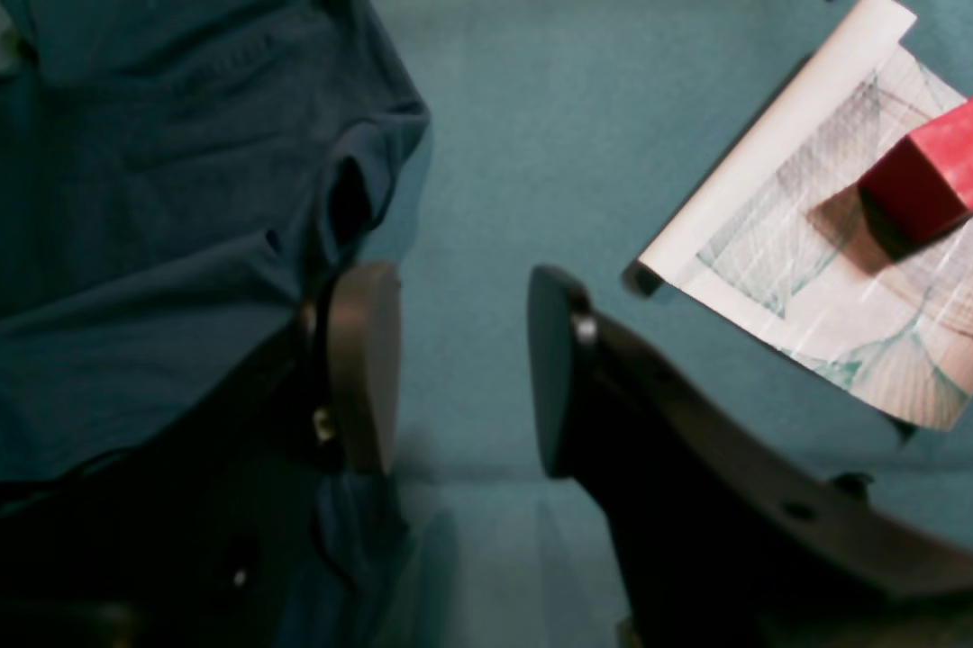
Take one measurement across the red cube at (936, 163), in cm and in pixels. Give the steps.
Physical size ≈ 3.1 cm
Edges: (913, 130), (970, 213)
Size in the image = √((970 - 913)² + (213 - 130)²) = 101 px
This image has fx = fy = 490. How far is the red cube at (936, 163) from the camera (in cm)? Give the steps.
Depth = focal length × physical size / size in the image = 490 × 3.1 / 101 = 15.0 cm
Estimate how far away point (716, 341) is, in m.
0.18
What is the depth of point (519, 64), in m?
0.22
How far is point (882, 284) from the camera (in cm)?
17.3
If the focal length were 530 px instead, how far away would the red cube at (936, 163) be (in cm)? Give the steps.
Depth = focal length × physical size / size in the image = 530 × 3.1 / 101 = 16.3 cm
